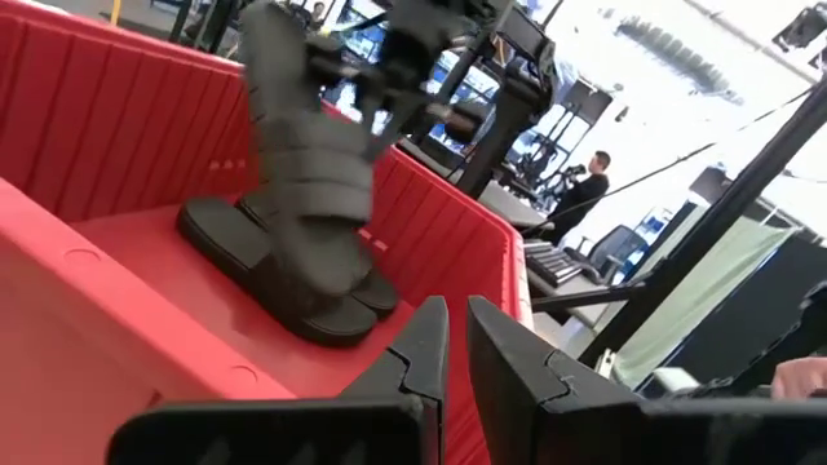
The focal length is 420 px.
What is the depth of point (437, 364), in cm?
6.8
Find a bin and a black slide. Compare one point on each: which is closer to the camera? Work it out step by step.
Bin: pixel (133, 331), depth ~ 12.8 cm
Black slide: pixel (331, 320), depth ~ 50.7 cm
Compare the depths: 12.8 < 50.7
Closer to the camera: bin
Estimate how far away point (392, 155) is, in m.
0.646
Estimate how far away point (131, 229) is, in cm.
46.3
